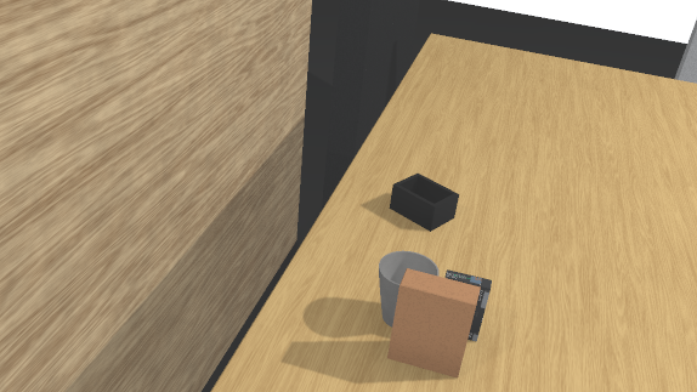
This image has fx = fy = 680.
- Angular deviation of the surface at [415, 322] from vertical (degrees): 0
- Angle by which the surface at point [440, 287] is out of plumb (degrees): 90
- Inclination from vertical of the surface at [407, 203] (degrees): 0
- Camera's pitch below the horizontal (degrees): 31
